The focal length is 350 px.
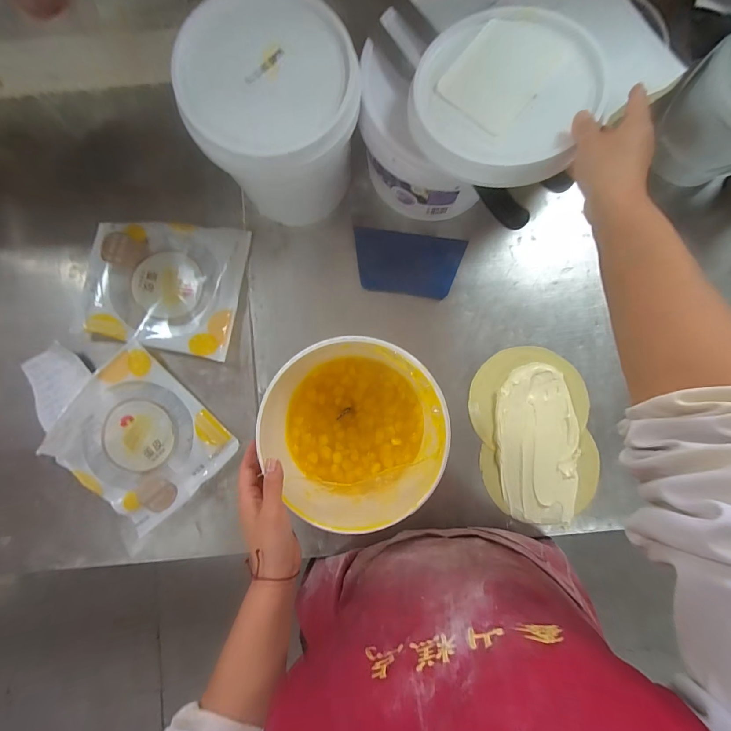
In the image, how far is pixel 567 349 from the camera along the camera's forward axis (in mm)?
557

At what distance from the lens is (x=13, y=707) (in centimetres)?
97.3

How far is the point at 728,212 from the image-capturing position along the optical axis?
21.78 inches

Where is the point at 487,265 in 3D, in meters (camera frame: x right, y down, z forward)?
(0.195, -0.159, 0.561)

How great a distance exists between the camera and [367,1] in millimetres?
409

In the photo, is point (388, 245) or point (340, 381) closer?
point (340, 381)

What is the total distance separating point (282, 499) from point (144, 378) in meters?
0.323

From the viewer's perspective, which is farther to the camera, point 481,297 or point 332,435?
point 481,297

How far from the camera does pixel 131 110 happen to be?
544 mm

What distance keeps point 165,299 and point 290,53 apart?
368 mm

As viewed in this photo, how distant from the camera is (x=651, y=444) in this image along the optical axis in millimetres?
255

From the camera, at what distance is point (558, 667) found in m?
0.212

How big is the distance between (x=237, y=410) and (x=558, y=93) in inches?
22.13

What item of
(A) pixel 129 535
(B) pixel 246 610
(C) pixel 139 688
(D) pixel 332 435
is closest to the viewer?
(B) pixel 246 610

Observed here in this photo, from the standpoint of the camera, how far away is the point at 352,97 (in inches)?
15.26

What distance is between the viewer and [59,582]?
3.395ft

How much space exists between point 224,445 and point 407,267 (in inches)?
15.66

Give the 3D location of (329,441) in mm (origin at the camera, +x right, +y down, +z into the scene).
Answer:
(-47, 100, 464)

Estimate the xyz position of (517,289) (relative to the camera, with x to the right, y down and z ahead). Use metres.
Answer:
(0.242, -0.121, 0.561)

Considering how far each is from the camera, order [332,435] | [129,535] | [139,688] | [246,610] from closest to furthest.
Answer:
[246,610] < [332,435] < [129,535] < [139,688]

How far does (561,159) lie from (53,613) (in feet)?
5.264

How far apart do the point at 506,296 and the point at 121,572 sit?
1.373 meters

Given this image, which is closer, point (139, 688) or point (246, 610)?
point (246, 610)
